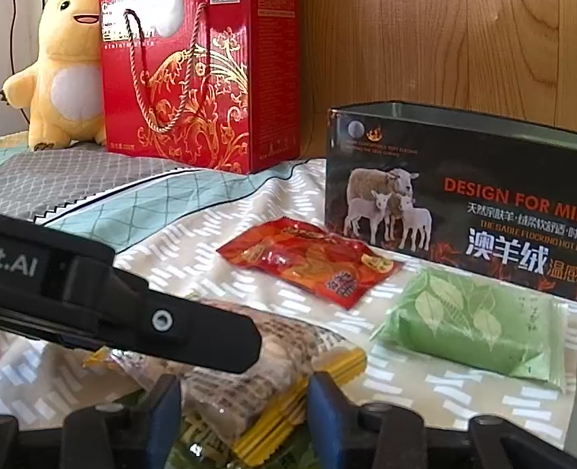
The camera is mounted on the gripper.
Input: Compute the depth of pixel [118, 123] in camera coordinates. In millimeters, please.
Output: 544 millimeters.
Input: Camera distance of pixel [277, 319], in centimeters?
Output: 18.4 centimeters.
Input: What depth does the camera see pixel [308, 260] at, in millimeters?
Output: 273 millimeters.
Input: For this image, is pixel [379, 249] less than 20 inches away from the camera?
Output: Yes.
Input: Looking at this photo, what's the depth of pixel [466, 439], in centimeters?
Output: 8.5 centimeters.
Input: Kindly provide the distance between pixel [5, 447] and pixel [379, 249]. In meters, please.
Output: 0.266 meters.
